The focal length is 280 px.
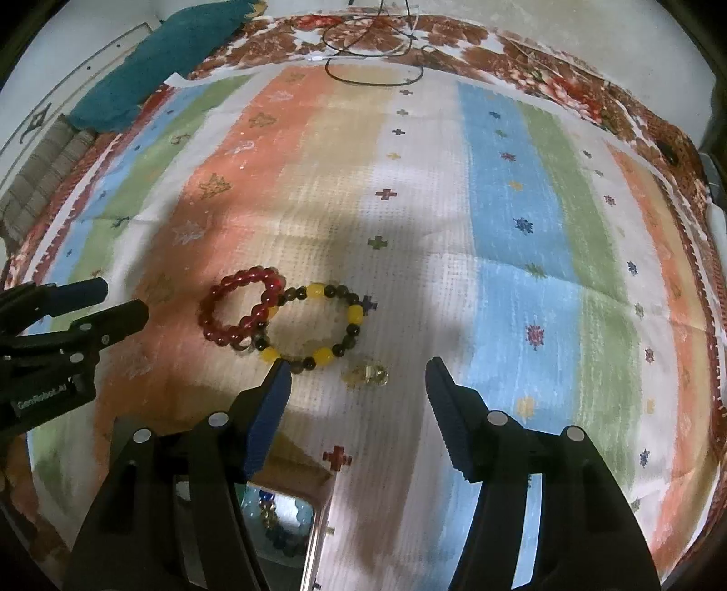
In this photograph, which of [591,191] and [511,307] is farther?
[591,191]

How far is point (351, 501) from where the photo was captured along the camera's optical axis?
0.505ft

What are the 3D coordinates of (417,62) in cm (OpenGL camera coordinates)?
(10.9, 46.4, -40.0)

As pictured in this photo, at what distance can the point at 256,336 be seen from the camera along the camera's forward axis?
201mm

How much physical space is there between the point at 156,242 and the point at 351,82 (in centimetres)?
36.4

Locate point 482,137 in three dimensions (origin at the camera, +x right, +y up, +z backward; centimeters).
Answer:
(15.8, 21.0, -29.9)

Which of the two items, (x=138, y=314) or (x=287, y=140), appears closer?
(x=138, y=314)

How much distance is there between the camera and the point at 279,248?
23.1 centimetres

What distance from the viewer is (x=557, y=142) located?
1.036 ft

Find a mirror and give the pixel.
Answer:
[291,533]

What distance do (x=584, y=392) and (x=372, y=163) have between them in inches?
11.94

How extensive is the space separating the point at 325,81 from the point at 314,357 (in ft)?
1.40

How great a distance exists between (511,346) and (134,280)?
0.35 meters

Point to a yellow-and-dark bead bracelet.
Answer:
(354, 313)

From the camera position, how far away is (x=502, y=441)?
0.211ft

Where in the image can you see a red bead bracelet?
(245, 275)

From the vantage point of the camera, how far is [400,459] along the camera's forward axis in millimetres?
165

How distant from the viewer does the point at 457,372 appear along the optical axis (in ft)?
0.62

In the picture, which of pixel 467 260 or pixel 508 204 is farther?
pixel 508 204

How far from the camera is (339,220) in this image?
241 mm
